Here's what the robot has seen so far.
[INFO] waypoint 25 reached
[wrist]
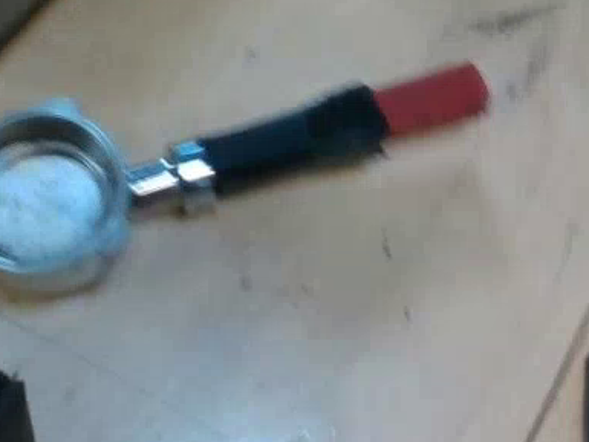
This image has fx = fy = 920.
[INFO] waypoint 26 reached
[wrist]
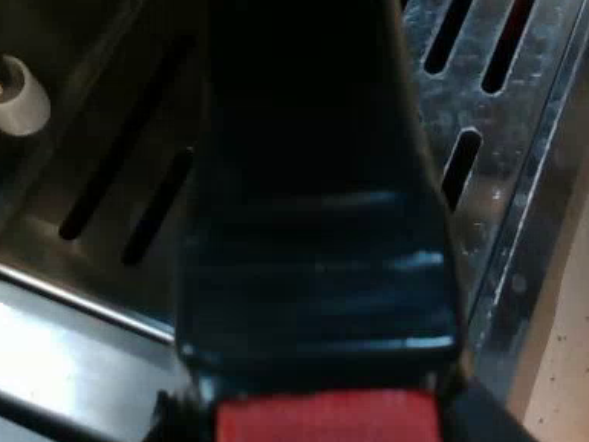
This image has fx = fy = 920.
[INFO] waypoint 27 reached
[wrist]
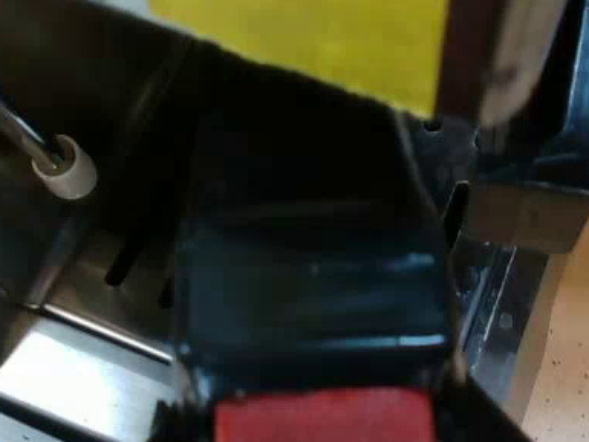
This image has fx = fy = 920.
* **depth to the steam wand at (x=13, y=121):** 207 mm.
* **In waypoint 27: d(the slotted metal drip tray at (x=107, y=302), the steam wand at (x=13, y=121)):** 61 mm.
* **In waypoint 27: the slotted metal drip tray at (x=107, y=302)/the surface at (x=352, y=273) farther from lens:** The slotted metal drip tray at (x=107, y=302).
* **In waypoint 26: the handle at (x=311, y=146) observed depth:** 105 mm.
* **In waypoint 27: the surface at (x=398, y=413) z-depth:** 89 mm.
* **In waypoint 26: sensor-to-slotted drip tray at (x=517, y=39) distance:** 245 mm.
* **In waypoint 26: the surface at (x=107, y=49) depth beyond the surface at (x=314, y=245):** 145 mm.
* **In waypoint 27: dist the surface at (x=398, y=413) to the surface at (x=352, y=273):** 15 mm.
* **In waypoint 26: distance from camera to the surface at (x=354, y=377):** 92 mm.
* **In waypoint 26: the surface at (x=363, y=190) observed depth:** 101 mm.
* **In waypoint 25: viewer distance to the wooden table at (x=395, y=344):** 342 mm.
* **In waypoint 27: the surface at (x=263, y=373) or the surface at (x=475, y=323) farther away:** The surface at (x=475, y=323).
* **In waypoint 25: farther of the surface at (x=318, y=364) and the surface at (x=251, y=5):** The surface at (x=251, y=5).
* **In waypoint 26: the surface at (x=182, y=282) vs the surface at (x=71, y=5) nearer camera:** The surface at (x=182, y=282).
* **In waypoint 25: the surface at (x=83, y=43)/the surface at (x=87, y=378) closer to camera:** The surface at (x=87, y=378).
